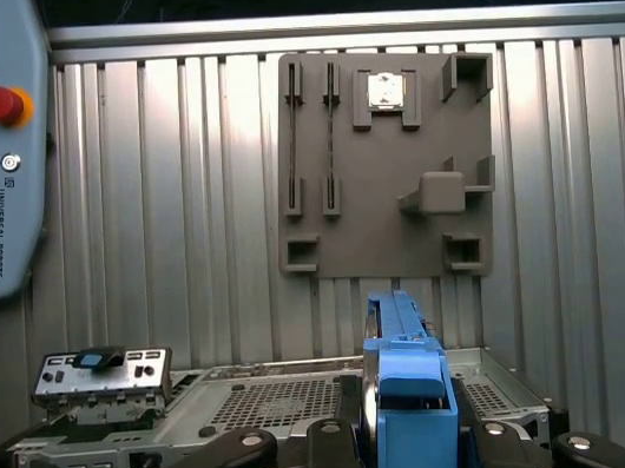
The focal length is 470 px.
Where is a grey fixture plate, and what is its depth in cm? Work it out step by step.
Position in the image: (386, 163)
Edges: (386, 53), (386, 277)
Apparent span = 277 - 53 = 224 px
Physical span ≈ 21.7 cm
Depth = focal length * physical span / apparent span = 470 * 21.7 / 224 = 45.5 cm
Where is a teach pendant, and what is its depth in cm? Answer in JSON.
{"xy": [8, 139], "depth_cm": 41.7}
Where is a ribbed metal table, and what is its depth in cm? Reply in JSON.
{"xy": [599, 163], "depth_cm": 46.2}
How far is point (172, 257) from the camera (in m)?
0.45
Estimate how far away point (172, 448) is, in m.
0.28
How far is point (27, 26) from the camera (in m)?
0.42
